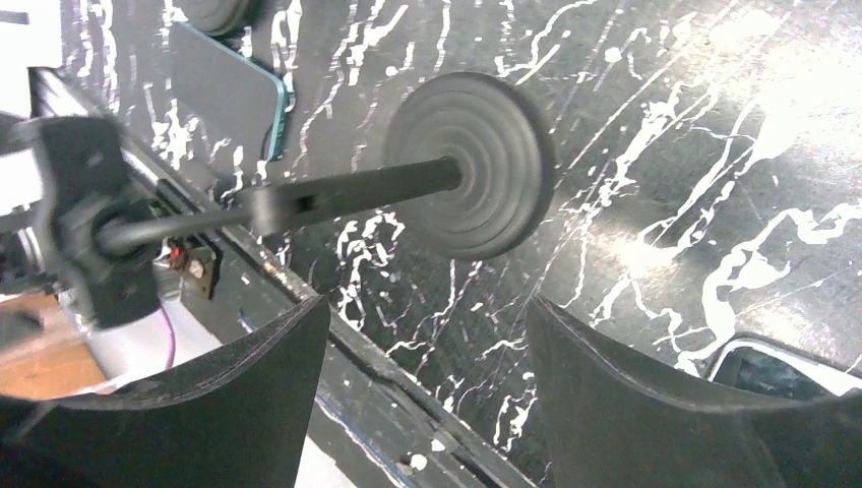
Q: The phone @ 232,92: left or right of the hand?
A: left
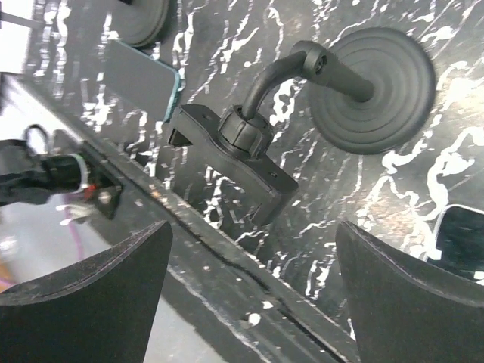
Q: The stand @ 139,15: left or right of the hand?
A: left
